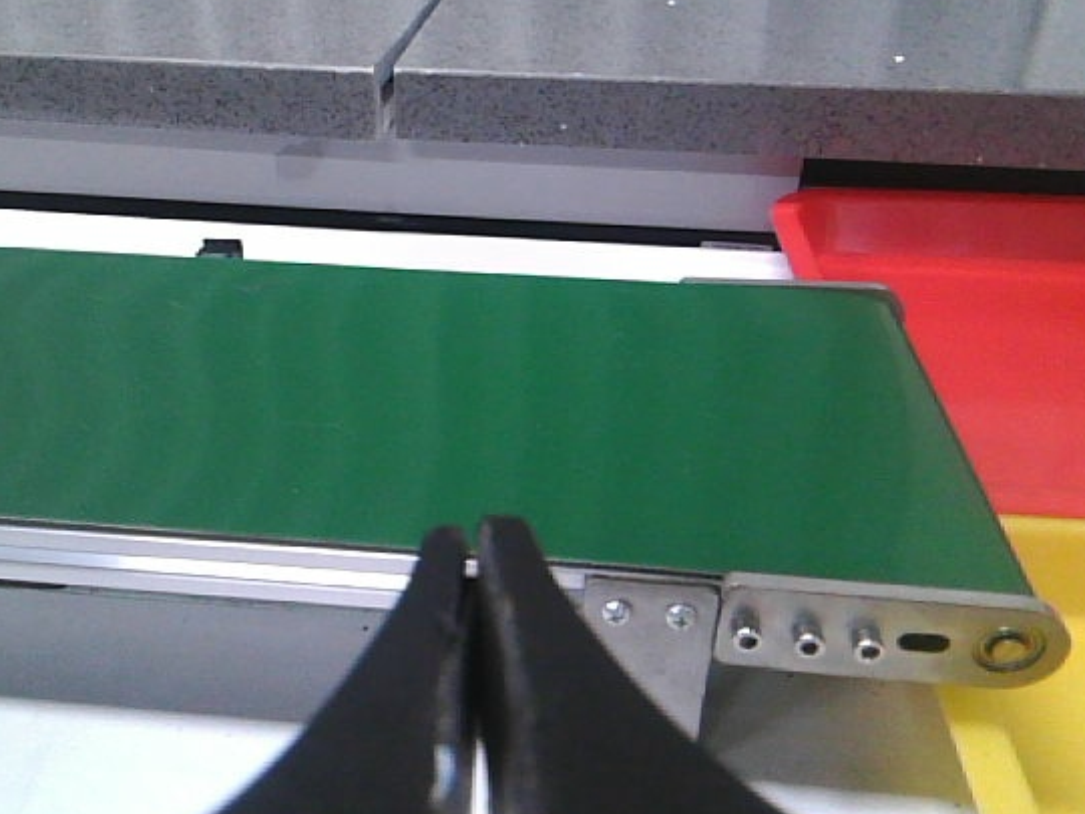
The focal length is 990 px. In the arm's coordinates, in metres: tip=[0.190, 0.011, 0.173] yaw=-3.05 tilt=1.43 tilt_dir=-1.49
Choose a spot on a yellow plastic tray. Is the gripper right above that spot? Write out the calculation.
Yellow plastic tray: at (1037, 744)
Going straight down, the gripper lands: below the image
Gap right in the image ≈ 0.163 m
Gap up in the image ≈ 0.108 m
Image right, in the arm's axes = (cos(yaw), sin(yaw)) = (cos(-3.05), sin(-3.05)) = (-0.996, -0.091)
Image up, in the arm's axes = (-sin(yaw), cos(yaw)) = (0.091, -0.996)
Move = gap right · image right + gap up · image up = 0.163 · (-0.996, -0.091) + 0.108 · (0.091, -0.996) = (-0.153, -0.122) m
Goal = tip + move = (0.190, 0.011) + (-0.153, -0.122) = (0.037, -0.111) m
Distance to move = √((-0.153)² + (-0.122)²) = 0.196 m
Lined up (within 0.02 m)? 0.196 ≥ 0.02, so no
